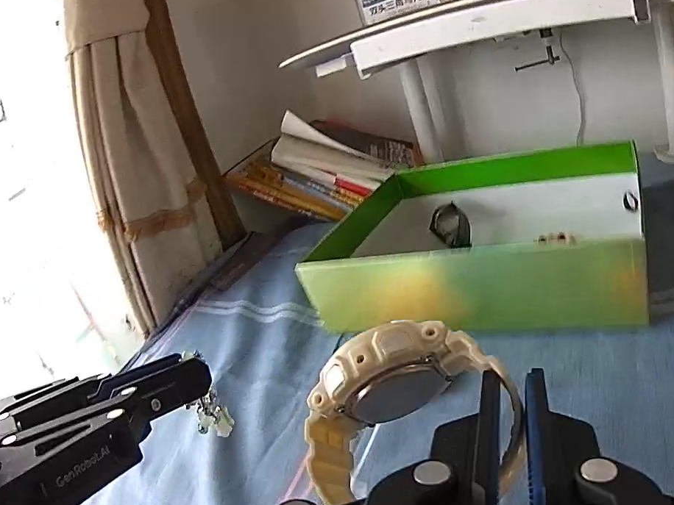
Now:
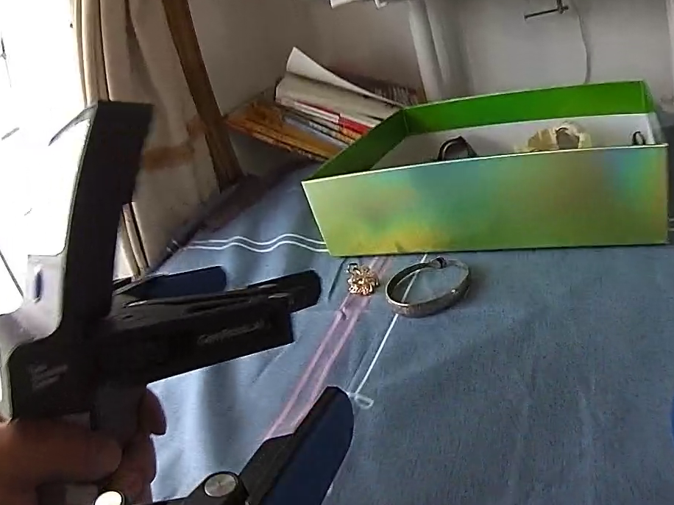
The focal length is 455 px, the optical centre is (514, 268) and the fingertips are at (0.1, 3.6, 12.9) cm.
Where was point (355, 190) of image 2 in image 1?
[344, 275]
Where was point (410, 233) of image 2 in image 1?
[402, 313]
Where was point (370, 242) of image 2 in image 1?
[365, 320]
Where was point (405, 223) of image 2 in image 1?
[396, 304]
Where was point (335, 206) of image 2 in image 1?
[327, 288]
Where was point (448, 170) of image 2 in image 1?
[435, 260]
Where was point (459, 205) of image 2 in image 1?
[447, 291]
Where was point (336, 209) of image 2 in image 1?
[328, 291]
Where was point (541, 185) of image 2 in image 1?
[525, 274]
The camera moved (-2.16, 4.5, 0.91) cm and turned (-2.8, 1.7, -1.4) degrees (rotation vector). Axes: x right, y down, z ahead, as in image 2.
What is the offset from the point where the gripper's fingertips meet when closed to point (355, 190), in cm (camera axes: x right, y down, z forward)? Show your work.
In image 1: (344, 275)
Lens distortion: too large to triangulate
Depth by eye ≈ 32.5 cm
Right of the camera ≈ -12.1 cm
Down from the camera ≈ -5.9 cm
Offset = (right, down, depth) - fingertips = (-12.1, -5.9, 32.5) - (0.1, 3.6, 12.9) = (-12.2, -9.5, 19.6) cm
Between the fingers? no
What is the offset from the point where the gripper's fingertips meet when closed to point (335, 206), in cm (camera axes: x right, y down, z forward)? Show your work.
In image 1: (327, 288)
Lens distortion: too large to triangulate
Depth by eye ≈ 33.7 cm
Right of the camera ≈ -14.1 cm
Down from the camera ≈ -4.9 cm
Offset = (right, down, depth) - fingertips = (-14.1, -4.9, 33.7) - (0.1, 3.6, 12.9) = (-14.2, -8.5, 20.8) cm
Between the fingers? no
